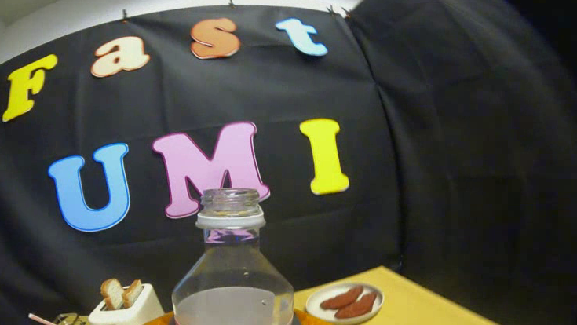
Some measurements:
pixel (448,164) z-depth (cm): 88.8
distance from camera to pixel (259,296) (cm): 9.6
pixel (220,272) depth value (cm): 10.1
